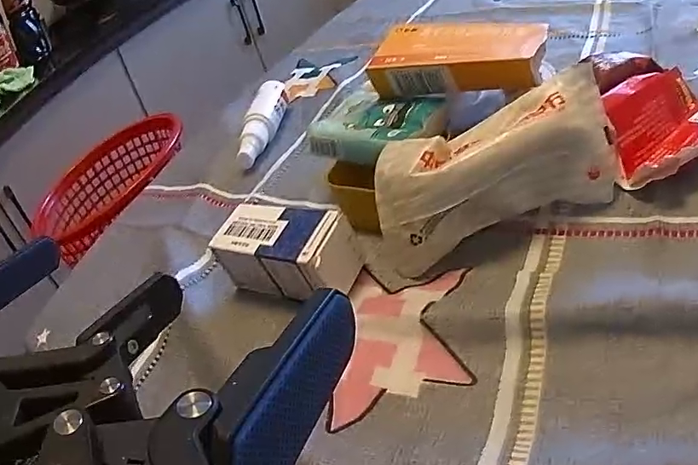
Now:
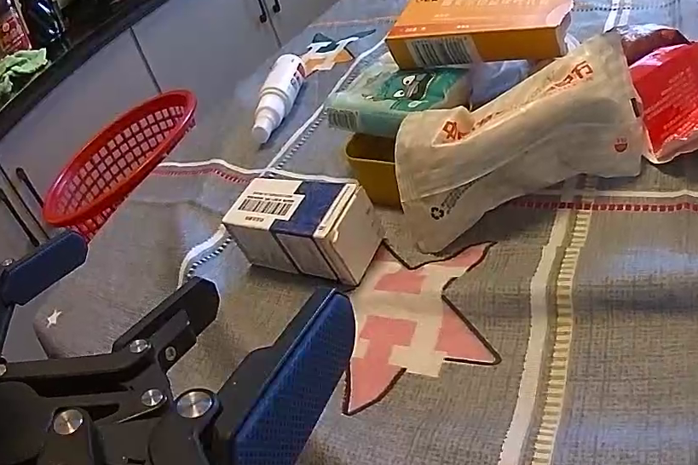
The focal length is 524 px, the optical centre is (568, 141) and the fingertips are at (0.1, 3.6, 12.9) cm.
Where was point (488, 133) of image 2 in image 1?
[464, 162]
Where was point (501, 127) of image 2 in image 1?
[477, 156]
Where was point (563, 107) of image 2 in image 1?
[537, 137]
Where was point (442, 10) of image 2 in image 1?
[421, 41]
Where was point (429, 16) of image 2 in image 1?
[409, 46]
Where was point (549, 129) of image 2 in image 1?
[523, 158]
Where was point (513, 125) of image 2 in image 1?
[488, 154]
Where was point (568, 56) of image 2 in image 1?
[543, 86]
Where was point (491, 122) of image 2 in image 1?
[467, 151]
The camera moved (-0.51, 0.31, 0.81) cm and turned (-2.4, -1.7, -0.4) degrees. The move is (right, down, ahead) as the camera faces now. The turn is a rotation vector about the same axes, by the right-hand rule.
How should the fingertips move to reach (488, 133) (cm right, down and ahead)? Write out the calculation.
Match in image 1: (464, 162)
Lens distortion: small
Without the rotation = (464, 162) rotated by (2.4, 1.7, 0.4) degrees = (480, 139)
Parallax in x = 480 − 488 = -8 px, too small to triangulate
Estimated depth ≈ 23.4 cm
Right of the camera = (x − centre x) × depth / focal length = (488 − 568) × 23.4 / 524 = -3.6 cm
Down from the camera = (y − centre y) × depth / focal length = (133 − 141) × 23.4 / 524 = -0.4 cm
From the fingertips = (right, down, depth) − fingertips = (-3.6, -0.4, 23.4) − (0.1, 3.6, 12.9) = (-3.7, -4.0, 10.5) cm
Would the fingertips close on that exact spot? no
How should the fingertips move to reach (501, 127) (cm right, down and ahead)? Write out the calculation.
Match in image 1: (477, 156)
Lens distortion: small
Without the rotation = (477, 156) rotated by (2.4, 1.7, 0.4) degrees = (493, 133)
Parallax in x = 493 − 501 = -8 px, too small to triangulate
Estimated depth ≈ 23.6 cm
Right of the camera = (x − centre x) × depth / focal length = (501 − 568) × 23.6 / 524 = -3.0 cm
Down from the camera = (y − centre y) × depth / focal length = (127 − 141) × 23.6 / 524 = -0.6 cm
From the fingertips = (right, down, depth) − fingertips = (-3.0, -0.6, 23.6) − (0.1, 3.6, 12.9) = (-3.1, -4.2, 10.7) cm
Would the fingertips close on that exact spot? no
